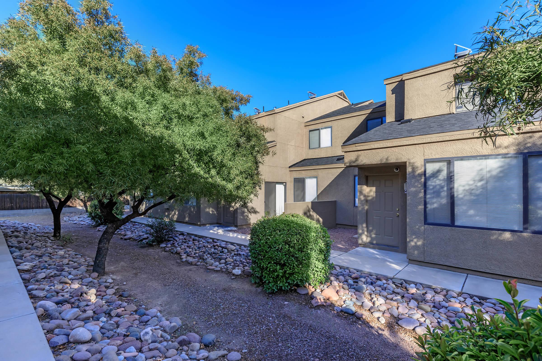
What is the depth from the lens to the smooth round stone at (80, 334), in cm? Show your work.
Edge pixels: (69, 336), (91, 336)
True size parallel to the image plane: about 26.4 cm
Size in the image = 91 - 69 = 22 px
Focal length: about 250 px
Depth = focal length * true size / size in the image = 250 * 26.4 / 22 = 300.0 cm
